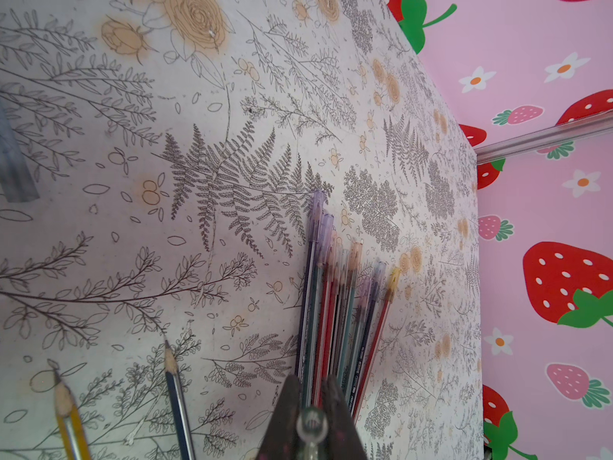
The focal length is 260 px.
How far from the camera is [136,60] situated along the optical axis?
0.506 feet

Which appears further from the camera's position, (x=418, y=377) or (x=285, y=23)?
(x=418, y=377)

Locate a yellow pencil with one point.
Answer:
(69, 414)

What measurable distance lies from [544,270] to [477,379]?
0.933 ft

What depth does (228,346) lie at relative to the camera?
17.3 centimetres

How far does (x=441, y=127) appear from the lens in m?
0.51

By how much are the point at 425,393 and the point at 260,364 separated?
1.016ft

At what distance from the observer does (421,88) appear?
1.486 feet

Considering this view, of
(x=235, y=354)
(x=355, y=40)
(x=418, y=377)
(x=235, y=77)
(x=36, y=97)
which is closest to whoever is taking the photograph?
(x=36, y=97)

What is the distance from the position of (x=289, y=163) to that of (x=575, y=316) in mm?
703

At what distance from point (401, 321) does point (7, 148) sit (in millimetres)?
371

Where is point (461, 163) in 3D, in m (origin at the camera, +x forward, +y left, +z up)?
(0.588, -0.360, 0.143)

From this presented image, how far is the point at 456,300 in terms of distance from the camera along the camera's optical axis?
1.612ft

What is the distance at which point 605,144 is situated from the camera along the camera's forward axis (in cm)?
55.6

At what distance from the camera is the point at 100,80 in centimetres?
14.2

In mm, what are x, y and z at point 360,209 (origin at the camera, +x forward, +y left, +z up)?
(294, -62, 21)

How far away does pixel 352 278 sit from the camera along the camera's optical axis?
26.4 cm
